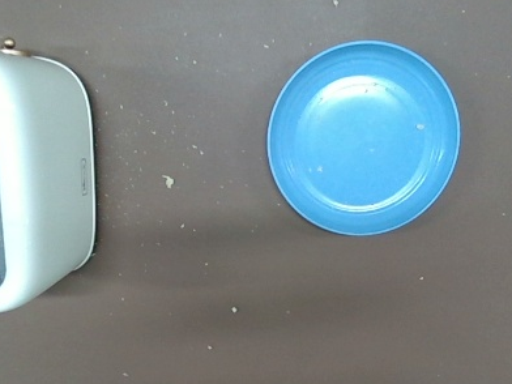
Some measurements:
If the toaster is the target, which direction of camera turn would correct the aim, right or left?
left
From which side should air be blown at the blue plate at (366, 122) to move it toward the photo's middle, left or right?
right
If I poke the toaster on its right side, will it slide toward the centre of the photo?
no
